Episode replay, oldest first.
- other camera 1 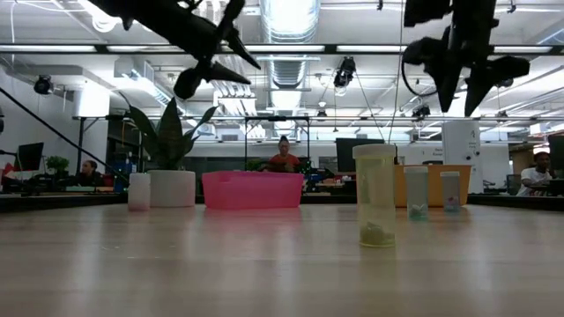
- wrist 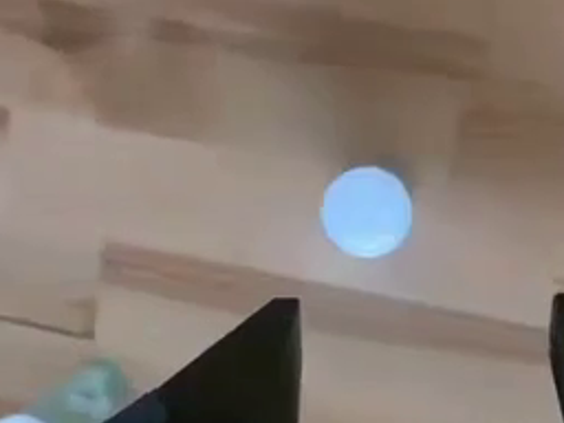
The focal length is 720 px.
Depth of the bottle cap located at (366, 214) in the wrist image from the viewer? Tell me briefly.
Estimated at 20.9 centimeters.
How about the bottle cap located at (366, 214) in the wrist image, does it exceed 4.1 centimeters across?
No
